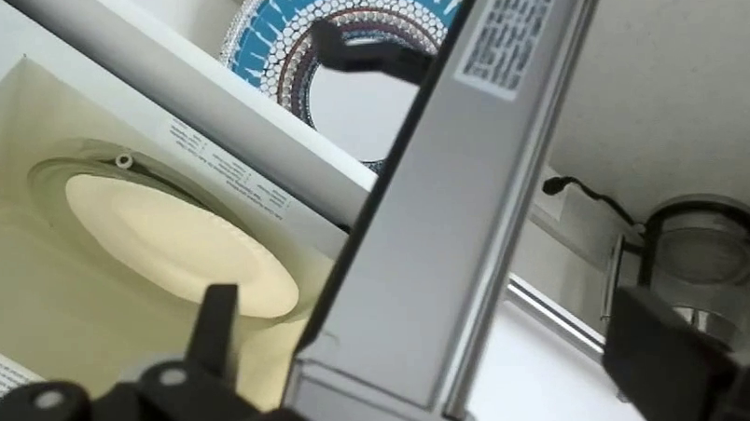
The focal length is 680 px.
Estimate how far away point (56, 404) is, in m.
0.106
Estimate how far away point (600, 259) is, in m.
1.158
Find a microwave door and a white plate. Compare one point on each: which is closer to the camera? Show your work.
Microwave door: pixel (419, 258), depth ~ 14.6 cm
White plate: pixel (174, 239), depth ~ 62.9 cm
Depths: 14.6 < 62.9
Closer: microwave door
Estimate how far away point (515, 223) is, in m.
0.153
